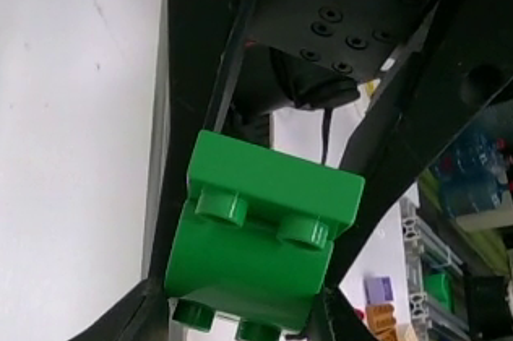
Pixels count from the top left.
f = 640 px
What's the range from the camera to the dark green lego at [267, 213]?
12.3 cm

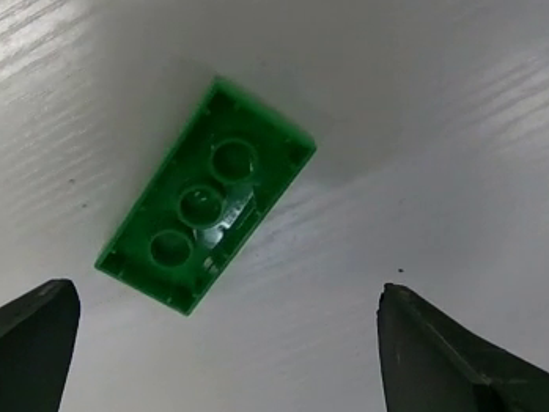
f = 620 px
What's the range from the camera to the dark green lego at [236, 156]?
16.4 cm

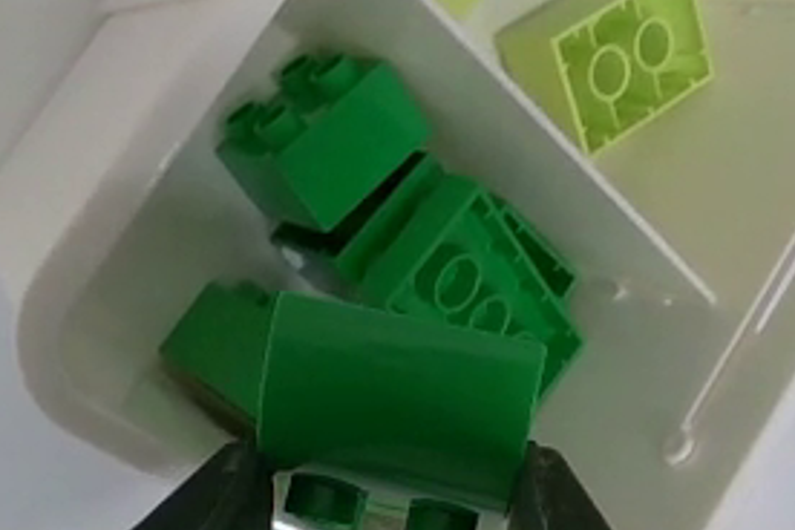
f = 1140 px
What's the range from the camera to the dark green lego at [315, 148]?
22.2 cm

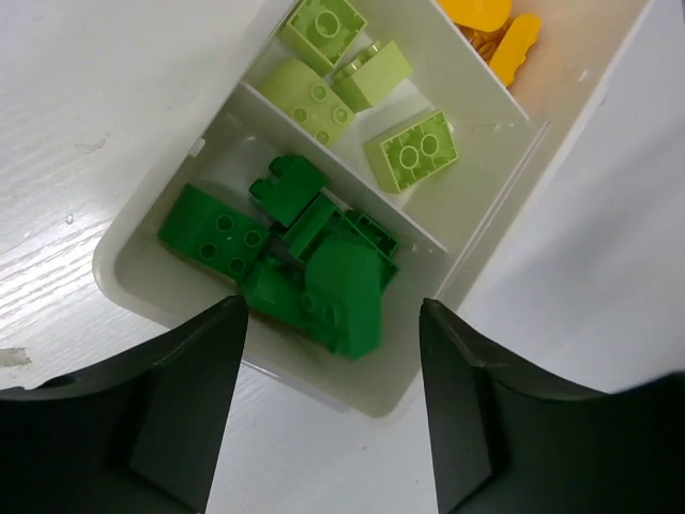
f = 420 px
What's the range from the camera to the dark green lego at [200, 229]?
20.6 cm

